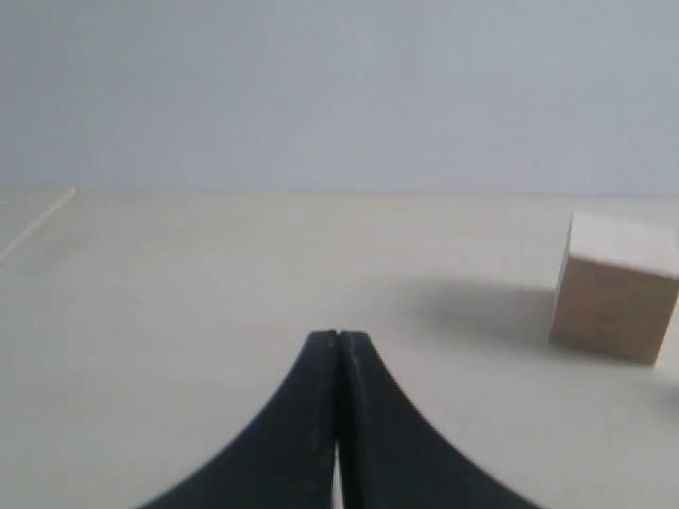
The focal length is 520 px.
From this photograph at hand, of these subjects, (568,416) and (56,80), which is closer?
(568,416)

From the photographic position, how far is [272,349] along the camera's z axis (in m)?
0.430

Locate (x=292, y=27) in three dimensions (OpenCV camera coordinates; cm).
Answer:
(-5.0, -22.8, 58.6)

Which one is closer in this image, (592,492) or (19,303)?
(592,492)

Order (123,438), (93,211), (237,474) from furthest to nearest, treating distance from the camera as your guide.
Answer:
(93,211)
(123,438)
(237,474)

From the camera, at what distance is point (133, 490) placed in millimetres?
320

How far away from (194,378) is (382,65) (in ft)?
1.316

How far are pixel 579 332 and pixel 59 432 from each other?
0.398 m

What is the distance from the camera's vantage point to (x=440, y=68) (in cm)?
60.8

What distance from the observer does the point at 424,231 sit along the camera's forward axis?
610mm

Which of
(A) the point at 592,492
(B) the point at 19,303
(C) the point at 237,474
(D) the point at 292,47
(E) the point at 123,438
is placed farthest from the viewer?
(D) the point at 292,47

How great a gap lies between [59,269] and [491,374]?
16.78 inches

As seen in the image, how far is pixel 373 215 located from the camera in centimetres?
64.3

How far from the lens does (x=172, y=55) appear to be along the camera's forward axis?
60.4cm

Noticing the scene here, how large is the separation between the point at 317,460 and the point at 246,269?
47.5 centimetres

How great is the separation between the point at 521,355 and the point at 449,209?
0.877 ft

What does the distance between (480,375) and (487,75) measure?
36.3 centimetres

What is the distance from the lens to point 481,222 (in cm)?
63.2

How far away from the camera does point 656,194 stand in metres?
0.684

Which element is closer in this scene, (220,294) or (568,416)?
(568,416)

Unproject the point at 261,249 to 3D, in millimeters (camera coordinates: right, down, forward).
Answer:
(-83, 20, 570)

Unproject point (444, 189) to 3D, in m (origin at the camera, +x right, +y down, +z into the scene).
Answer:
(0.140, -0.055, 0.683)

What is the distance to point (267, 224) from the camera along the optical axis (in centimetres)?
62.2
